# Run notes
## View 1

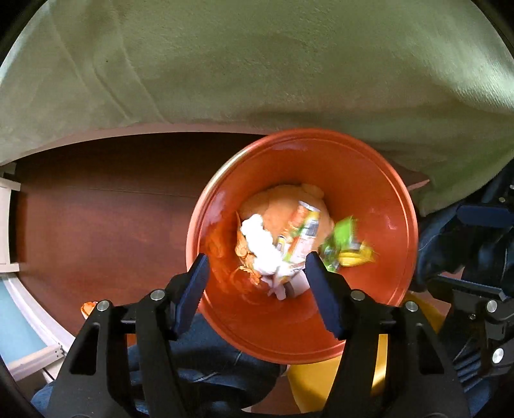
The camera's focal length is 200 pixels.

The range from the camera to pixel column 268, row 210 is 0.300 m.
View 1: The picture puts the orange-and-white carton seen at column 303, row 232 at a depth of 0.256 m.
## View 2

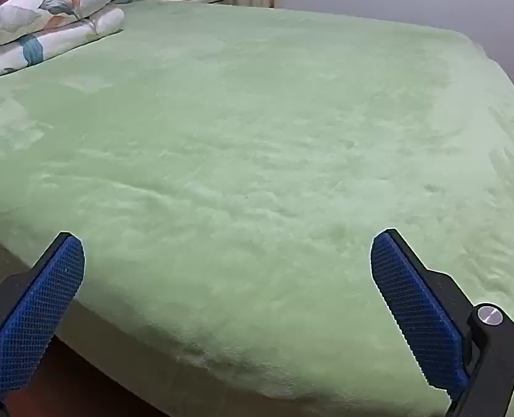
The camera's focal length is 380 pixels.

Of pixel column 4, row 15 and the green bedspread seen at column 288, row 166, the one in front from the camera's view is the green bedspread seen at column 288, row 166.
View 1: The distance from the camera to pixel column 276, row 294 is 0.300 m.
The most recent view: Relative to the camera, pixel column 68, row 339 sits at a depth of 0.521 m.
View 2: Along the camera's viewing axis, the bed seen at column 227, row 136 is 0.628 m out.
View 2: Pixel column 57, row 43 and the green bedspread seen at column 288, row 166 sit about 1.058 m from each other.
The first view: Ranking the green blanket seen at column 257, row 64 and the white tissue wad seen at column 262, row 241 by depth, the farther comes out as the white tissue wad.
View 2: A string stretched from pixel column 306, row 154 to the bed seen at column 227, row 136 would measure 0.141 m.
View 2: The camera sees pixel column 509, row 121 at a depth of 0.692 m.
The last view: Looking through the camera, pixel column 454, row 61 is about 1.051 m away.
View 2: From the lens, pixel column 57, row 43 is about 1.107 m away.
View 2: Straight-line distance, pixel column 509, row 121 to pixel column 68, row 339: 0.946 m.
